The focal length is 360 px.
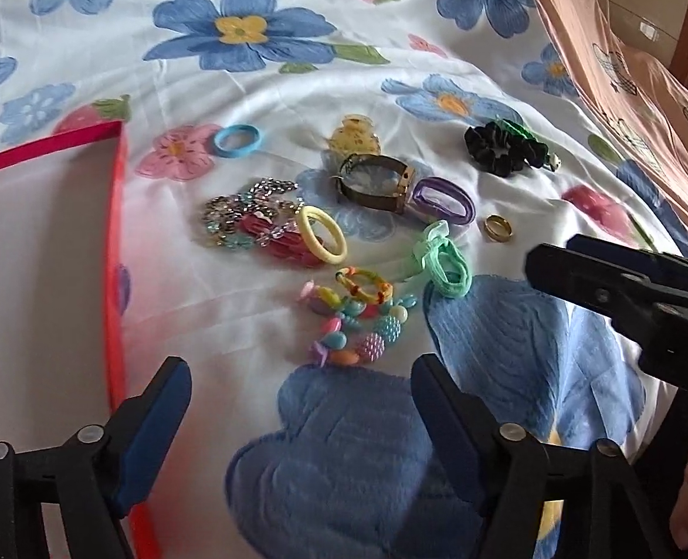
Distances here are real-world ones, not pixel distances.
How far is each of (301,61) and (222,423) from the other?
1.418 ft

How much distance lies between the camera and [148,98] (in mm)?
305

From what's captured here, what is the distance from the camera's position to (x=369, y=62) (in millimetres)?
436

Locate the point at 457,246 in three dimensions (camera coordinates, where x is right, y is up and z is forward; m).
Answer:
(0.074, 0.021, 0.228)

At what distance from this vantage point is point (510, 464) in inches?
2.55

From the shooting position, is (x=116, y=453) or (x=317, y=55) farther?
(x=317, y=55)

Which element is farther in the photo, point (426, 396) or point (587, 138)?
point (587, 138)

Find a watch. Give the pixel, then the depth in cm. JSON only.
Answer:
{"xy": [372, 183], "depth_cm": 27.0}

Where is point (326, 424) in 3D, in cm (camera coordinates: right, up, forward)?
(-0.6, -6.2, 14.5)

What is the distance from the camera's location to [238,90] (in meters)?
0.324

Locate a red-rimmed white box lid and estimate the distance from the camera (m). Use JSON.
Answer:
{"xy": [3, 287], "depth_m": 0.149}

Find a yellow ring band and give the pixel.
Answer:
[324, 233]

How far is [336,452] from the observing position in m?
0.135

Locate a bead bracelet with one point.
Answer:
[349, 315]

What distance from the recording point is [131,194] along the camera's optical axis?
22.9 centimetres

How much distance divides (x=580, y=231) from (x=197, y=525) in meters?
0.309

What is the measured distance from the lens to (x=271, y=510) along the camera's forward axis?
116mm

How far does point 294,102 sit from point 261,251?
0.195 meters

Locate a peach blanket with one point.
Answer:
(649, 98)

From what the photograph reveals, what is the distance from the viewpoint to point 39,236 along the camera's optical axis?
17.6 cm

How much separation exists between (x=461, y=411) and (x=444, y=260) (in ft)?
0.442

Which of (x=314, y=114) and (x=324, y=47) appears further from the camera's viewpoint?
(x=324, y=47)

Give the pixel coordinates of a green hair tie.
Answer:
(444,263)
